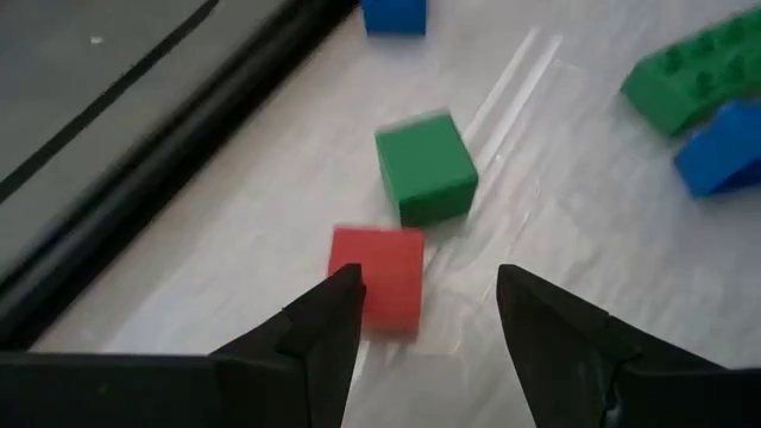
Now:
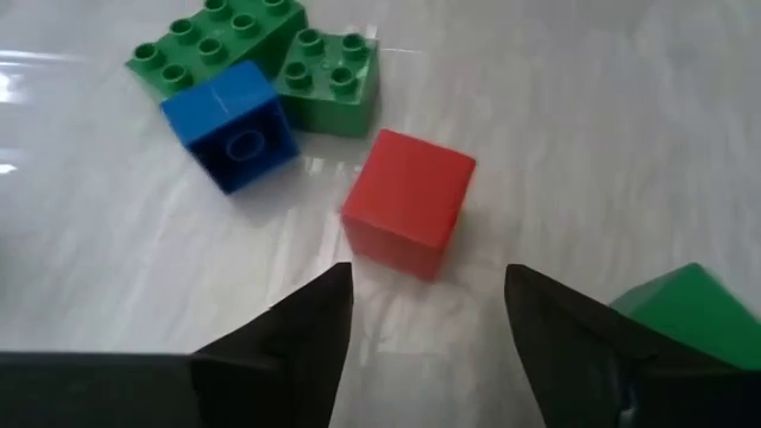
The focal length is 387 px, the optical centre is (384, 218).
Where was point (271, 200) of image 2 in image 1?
[740, 206]
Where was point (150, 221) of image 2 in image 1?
[626, 187]
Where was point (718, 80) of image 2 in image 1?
out of view
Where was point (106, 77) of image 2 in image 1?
[575, 51]
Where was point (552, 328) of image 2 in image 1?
on the gripper
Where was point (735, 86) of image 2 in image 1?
out of view
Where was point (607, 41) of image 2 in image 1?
out of view
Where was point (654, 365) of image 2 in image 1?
on the gripper
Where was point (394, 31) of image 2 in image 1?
out of view
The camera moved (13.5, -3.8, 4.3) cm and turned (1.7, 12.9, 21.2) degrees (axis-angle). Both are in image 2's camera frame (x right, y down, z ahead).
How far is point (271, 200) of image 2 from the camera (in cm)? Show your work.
Match in image 1: (740, 206)
Lens distortion: small
Corrected for the turn = (740, 206) rotated by (-1.7, -12.9, -21.2) degrees = (584, 124)
Shift in x = 584 - 271 = 313 px
Pixels from centre = 584 - 384 = 200 px
Depth = (focal length * move right - pixels from centre * move ahead) / shift = (387 * 13.5 - 200 * 4.3) / 313 = (5224.5 - 860) / 313 = 4364.5 / 313 = 13.9 cm
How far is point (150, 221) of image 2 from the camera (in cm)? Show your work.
Match in image 1: (626, 187)
Lens distortion: small
Corrected for the turn = (626, 187) rotated by (-1.7, -12.9, -21.2) degrees = (497, 139)
Shift in x = 497 - 150 = 347 px
Pixels from centre = 497 - 384 = 113 px
Depth = (focal length * move right - pixels from centre * move ahead) / shift = (387 * 13.5 - 113 * 4.3) / 347 = (5224.5 - 485.9) / 347 = 4738.6 / 347 = 13.7 cm
